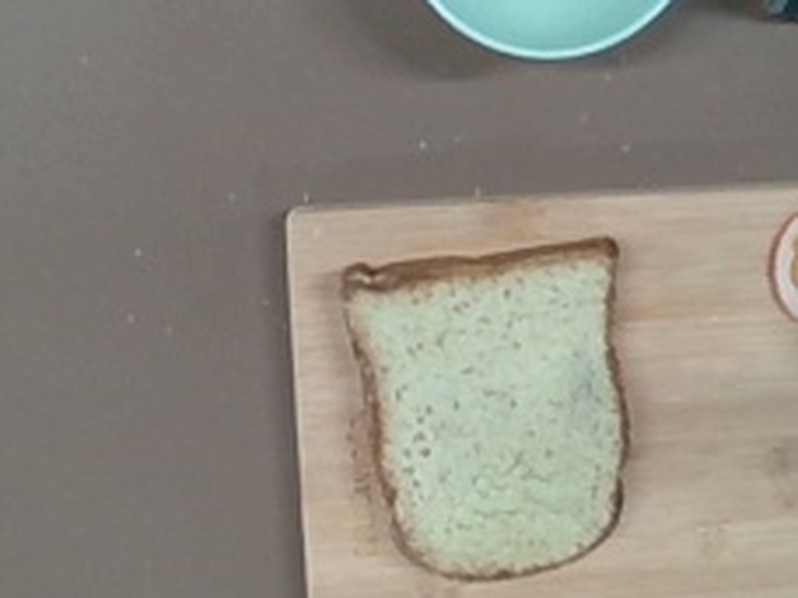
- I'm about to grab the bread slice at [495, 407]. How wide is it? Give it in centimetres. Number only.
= 11.1
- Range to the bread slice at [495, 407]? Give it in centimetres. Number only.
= 58.4
